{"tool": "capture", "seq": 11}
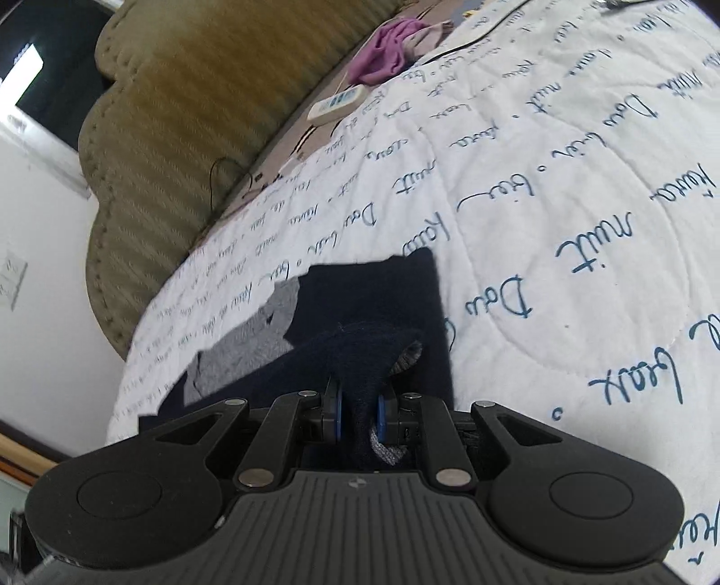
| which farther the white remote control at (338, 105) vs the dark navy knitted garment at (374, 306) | white remote control |
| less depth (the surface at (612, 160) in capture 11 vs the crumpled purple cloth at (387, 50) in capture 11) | surface at (612, 160) in capture 11 |
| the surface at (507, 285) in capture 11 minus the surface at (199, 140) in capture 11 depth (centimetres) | -67.9 |
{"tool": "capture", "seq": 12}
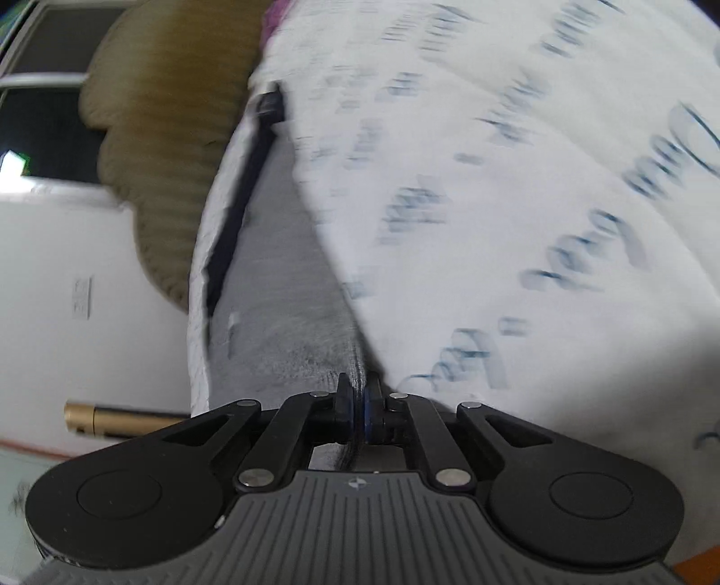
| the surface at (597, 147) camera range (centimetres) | 7.3 |
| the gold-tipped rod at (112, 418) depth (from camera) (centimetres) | 93.8 |
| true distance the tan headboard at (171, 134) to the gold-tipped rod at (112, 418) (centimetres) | 111.5 |
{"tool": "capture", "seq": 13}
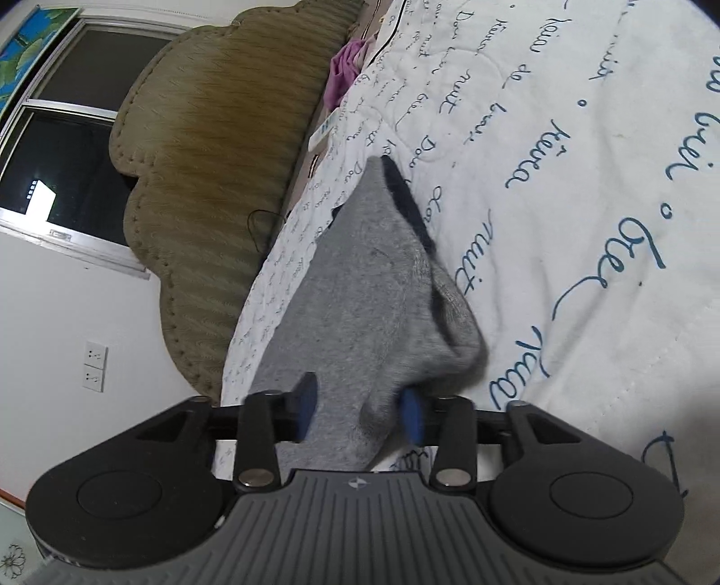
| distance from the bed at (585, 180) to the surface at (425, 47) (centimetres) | 29.0 |
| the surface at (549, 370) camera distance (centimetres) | 10.9 |
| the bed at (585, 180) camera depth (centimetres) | 10.6 |
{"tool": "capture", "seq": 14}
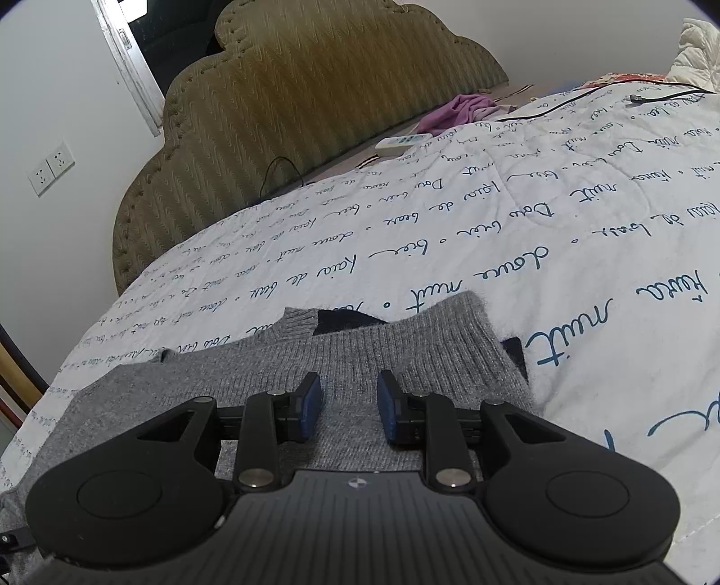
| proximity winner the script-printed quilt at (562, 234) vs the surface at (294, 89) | script-printed quilt at (562, 234) |
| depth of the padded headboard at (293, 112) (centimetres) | 99.0 |
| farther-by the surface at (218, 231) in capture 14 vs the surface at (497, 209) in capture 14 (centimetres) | 39.3 |
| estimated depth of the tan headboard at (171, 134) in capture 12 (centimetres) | 106.6 |
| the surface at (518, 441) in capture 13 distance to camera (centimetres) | 6.7 |
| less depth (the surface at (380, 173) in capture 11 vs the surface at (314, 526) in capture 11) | surface at (314, 526) in capture 11 |
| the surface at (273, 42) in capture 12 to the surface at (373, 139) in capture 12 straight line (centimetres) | 63.5 |
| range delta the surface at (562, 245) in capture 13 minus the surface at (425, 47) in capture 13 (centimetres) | -16.9 |
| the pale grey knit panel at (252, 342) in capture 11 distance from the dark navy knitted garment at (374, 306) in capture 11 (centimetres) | 13.7 |
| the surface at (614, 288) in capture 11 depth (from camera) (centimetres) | 10.9 |
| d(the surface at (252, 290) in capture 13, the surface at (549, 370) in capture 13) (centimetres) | 72.8 |
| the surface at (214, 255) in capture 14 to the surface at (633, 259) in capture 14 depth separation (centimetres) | 37.9 |
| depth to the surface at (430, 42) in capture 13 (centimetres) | 27.6 |
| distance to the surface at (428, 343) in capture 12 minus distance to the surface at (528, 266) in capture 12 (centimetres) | 3.4 |
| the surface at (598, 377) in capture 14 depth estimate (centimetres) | 10.1 |
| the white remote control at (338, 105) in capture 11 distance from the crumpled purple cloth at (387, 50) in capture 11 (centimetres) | 16.2 |
